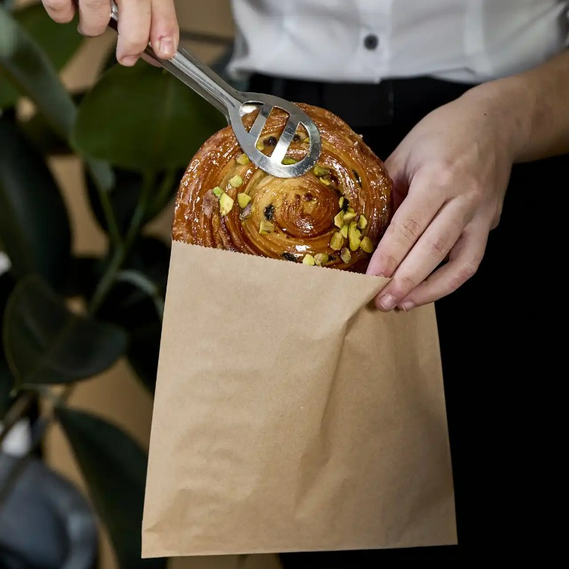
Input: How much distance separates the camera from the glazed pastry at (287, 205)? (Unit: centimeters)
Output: Roughly 64.5 cm.
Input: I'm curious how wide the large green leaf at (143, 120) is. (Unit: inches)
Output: Roughly 4.4 in.
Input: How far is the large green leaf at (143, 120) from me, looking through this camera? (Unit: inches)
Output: Roughly 32.1 in.
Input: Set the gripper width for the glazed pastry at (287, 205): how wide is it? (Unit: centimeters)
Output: Roughly 12.9 cm.
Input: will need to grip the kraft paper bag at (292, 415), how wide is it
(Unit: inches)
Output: Roughly 7.8 in.
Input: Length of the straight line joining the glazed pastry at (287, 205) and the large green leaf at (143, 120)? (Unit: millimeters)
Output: Roughly 216 mm.
